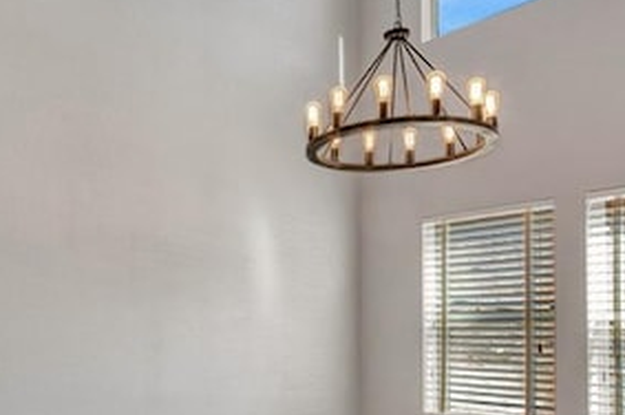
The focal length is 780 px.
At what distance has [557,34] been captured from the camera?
5177mm

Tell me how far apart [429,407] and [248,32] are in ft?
9.71

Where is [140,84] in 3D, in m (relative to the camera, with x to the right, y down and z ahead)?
(-1.08, -0.77, 4.78)

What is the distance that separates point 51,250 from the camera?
423cm

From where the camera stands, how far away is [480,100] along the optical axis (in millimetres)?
3259

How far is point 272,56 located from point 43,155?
2.08 m

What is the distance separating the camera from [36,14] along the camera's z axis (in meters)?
4.26

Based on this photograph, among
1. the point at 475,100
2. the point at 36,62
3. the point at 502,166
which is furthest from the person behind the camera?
the point at 502,166

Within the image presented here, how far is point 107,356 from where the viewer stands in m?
4.47

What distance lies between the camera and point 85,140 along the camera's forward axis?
4437 mm

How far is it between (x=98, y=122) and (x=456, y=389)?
3.05 meters

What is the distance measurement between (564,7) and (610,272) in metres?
1.67

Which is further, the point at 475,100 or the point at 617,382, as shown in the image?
the point at 617,382

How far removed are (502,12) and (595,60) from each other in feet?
2.66

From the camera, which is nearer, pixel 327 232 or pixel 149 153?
pixel 149 153

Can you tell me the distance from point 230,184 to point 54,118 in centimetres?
140

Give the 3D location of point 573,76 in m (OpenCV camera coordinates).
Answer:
(1.57, -0.81, 5.08)

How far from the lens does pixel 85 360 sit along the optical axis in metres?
4.36

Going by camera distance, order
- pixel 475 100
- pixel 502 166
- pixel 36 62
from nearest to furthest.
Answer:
pixel 475 100 → pixel 36 62 → pixel 502 166

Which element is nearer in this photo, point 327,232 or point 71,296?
point 71,296

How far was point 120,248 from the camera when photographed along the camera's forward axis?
458cm

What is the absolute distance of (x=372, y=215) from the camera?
20.2 ft

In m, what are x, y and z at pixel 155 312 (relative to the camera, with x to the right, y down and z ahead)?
(-0.98, 0.65, 4.75)
